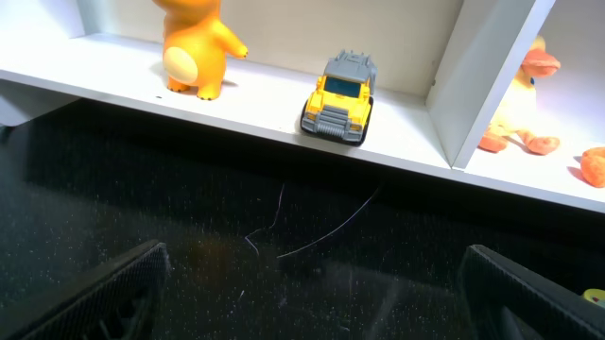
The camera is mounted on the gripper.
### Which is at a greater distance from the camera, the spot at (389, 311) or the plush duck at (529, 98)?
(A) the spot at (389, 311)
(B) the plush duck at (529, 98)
B

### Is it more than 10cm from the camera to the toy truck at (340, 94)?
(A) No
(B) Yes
B

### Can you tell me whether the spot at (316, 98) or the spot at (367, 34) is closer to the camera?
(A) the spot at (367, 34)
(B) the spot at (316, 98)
B

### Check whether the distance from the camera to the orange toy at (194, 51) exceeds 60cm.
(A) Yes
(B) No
B

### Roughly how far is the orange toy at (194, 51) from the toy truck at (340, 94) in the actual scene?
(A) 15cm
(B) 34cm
A

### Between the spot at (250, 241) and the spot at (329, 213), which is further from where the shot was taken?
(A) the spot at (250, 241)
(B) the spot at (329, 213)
B

